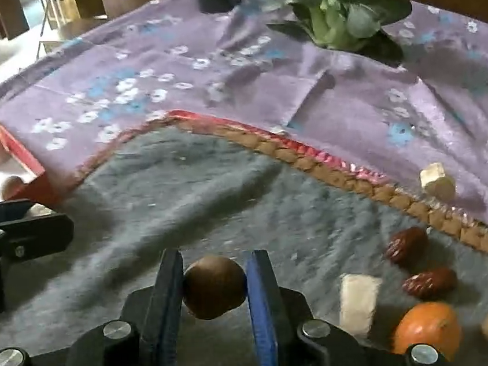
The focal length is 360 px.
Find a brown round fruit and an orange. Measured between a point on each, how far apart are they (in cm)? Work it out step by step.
Brown round fruit: pixel (215, 281), depth ≈ 11.7 cm
Orange: pixel (431, 322), depth ≈ 12.5 cm
Difference in the image plane ≈ 10.0 cm
Depth difference = 12.5 − 11.7 = 0.8 cm
Straight-line distance = √(difference in the image plane² + depth difference²) = √(10.0² + 0.8²) = 10.0 cm
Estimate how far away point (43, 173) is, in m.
0.233
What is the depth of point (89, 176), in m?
0.267
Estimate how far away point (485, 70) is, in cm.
32.9
